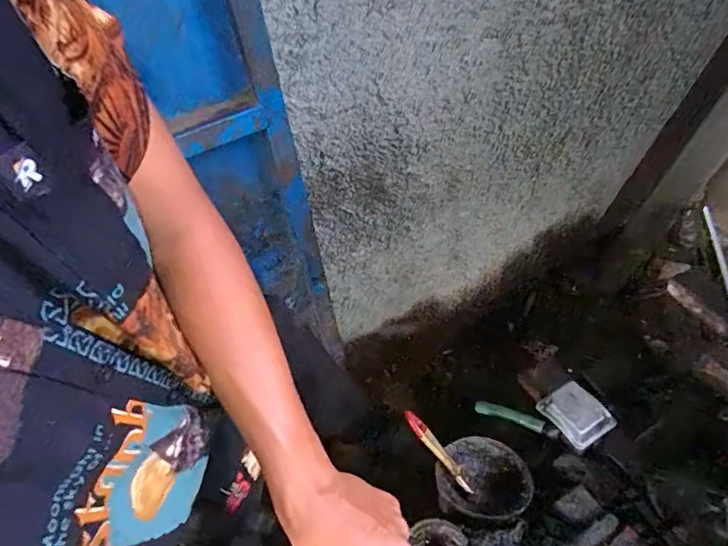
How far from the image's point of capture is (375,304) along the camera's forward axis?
1.277m

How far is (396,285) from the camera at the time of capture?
1.275 meters

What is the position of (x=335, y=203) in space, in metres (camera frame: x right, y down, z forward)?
(-0.055, -0.133, 0.937)

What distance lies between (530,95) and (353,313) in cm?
63.8

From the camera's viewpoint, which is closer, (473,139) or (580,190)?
(473,139)

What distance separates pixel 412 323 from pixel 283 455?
1.066m

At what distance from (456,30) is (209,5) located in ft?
1.339

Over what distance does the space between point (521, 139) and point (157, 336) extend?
3.179 ft

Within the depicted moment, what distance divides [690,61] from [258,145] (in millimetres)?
1081

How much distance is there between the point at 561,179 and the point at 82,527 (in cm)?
124.1

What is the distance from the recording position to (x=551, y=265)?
1452mm

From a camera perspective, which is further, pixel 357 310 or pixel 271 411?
pixel 357 310

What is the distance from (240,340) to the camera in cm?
36.8

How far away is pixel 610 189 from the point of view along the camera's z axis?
1384mm

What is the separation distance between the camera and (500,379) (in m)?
1.319

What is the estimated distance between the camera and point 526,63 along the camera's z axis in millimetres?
925

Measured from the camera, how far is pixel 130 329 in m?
0.270

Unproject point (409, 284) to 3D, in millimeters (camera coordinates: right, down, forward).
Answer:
(121, 30, 1299)

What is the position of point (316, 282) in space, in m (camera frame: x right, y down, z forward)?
(-0.098, 0.020, 1.006)

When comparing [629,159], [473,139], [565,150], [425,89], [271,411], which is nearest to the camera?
[271,411]

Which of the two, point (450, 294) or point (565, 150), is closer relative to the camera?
point (565, 150)

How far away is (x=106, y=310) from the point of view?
0.249m

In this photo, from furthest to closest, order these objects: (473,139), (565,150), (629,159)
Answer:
(629,159), (565,150), (473,139)
